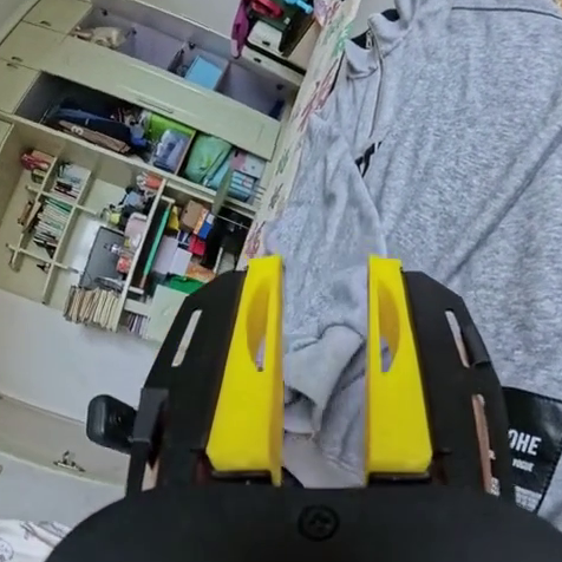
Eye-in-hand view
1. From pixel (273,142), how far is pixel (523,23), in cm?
360.4cm
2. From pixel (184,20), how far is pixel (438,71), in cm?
384.1cm
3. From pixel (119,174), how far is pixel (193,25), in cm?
184.2cm
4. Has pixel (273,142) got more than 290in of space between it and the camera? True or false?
false
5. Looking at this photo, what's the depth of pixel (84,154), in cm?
314.6cm
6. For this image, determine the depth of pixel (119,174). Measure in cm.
341.9cm
